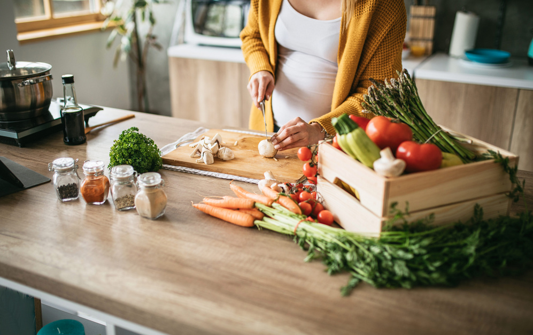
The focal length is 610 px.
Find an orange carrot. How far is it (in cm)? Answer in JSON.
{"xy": [226, 214], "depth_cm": 110.2}
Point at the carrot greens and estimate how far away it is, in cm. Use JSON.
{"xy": [414, 246], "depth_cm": 92.4}
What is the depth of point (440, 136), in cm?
108.9
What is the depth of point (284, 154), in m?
1.390
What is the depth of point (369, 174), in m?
0.975
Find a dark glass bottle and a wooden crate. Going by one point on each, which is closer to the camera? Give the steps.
Dark glass bottle: pixel (71, 114), depth ≈ 141.3 cm
Wooden crate: pixel (411, 190), depth ≈ 96.7 cm
Comparison: 96.7 < 141.3
Closer: wooden crate
